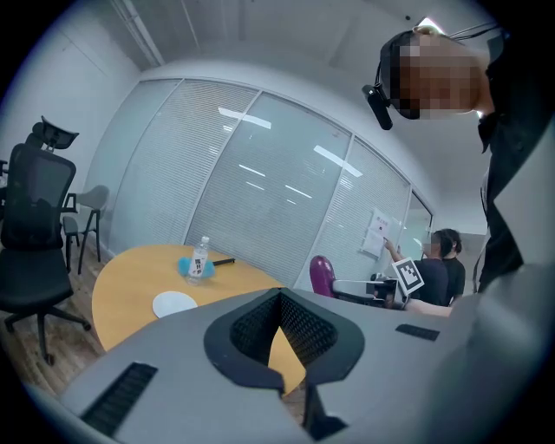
> What's the depth to the surface at [324, 135]? (in meters) Leave out the unit.
1.153
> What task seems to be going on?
Recording hand-held gripper demonstrations
> From where this photo was taken, how far away is the surface at [252, 252]? (in meters) Leave out the unit.
1.113
> is the surface at [346, 235] more distant from the lens than the surface at [318, 268]
yep
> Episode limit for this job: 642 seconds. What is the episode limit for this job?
642 seconds
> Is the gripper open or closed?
Partly open
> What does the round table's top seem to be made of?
It seems to be made of wood or a wood-look laminate.
> Which has more distance from the camera: the surface at [302, 118] or the spot located at [323, 272]?
surface at [302, 118]
